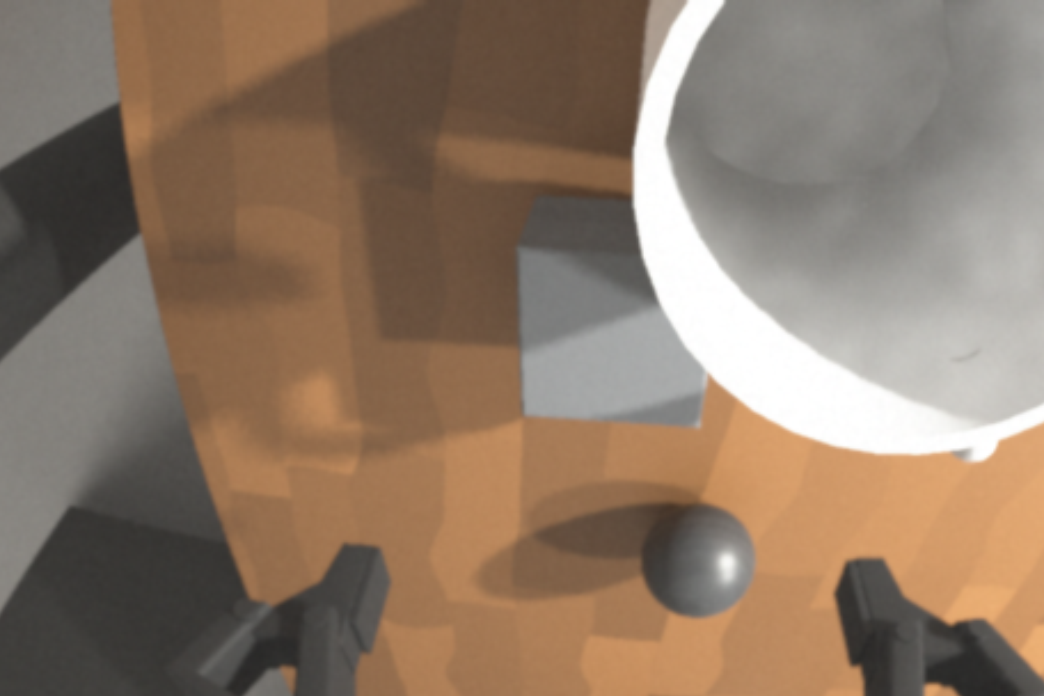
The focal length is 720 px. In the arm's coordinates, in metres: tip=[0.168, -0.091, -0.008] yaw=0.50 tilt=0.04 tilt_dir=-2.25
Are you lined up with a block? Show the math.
Block: at (598, 321)
Spot straight below the gripper: (626, 376)
Error right in the image ≈ -0.007 m
Error up in the image ≈ 0.016 m
Image right, in the arm's axes = (cos(yaw), sin(yaw)) = (cos(0.50), sin(0.50)) = (0.878, 0.479)
Image up, in the arm's axes = (-sin(yaw), cos(yaw)) = (-0.479, 0.878)
Move = error right × image right + error up × image up = -0.007 × (0.878, 0.479) + 0.016 × (-0.479, 0.878) = (-0.014, 0.011) m
New position = tip + move = (0.168, -0.091) + (-0.014, 0.011) = (0.154, -0.080) m
Length of the move = √((-0.014)² + 0.011²) = 0.018 m
Lined up (within 0.02 m)? 0.018 < 0.02, so yes
